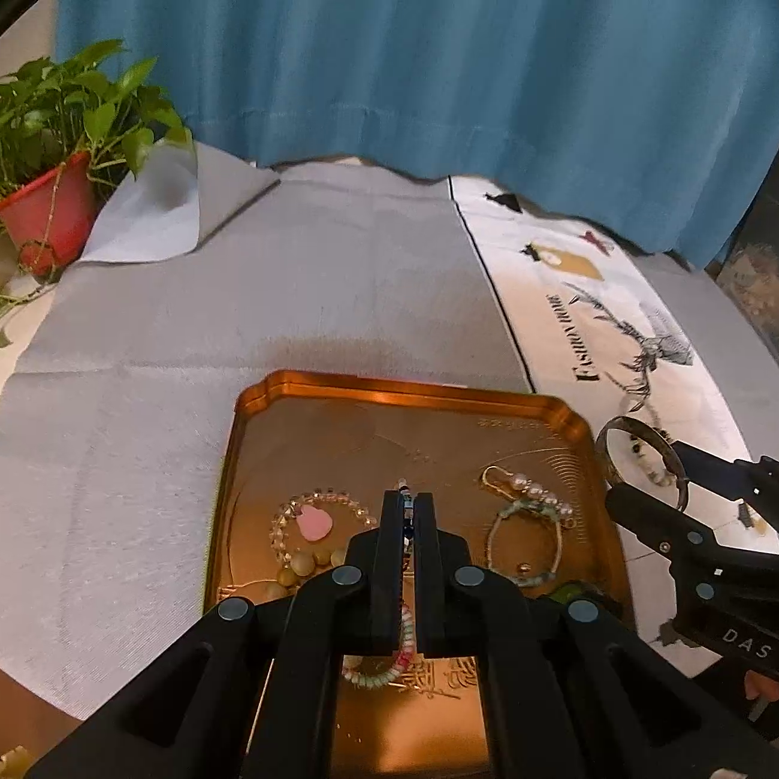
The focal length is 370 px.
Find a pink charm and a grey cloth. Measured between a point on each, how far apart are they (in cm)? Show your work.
Pink charm: pixel (317, 522), depth ≈ 19.7 cm
Grey cloth: pixel (233, 300), depth ≈ 29.4 cm
Offset across the image ≈ 19.2 cm
Depth offset = 29.4 − 19.7 = 9.7 cm
Distance = √(offset across the image² + depth offset²) = √(19.2² + 9.7²) = 21.5 cm
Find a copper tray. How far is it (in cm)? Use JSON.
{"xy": [269, 408], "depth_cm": 23.9}
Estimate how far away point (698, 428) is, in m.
0.311
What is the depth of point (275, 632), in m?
0.058
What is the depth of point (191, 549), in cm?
17.5
